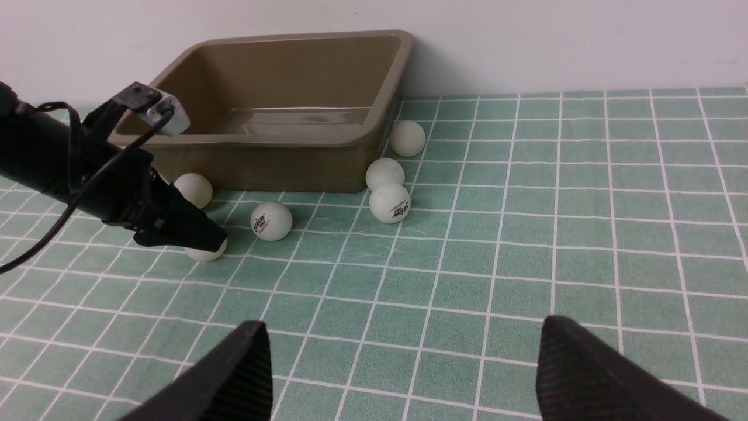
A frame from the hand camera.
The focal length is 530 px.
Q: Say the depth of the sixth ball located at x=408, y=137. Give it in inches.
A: Around 22.7 in.
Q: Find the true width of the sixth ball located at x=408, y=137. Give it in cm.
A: Around 4.0 cm, I'd say.
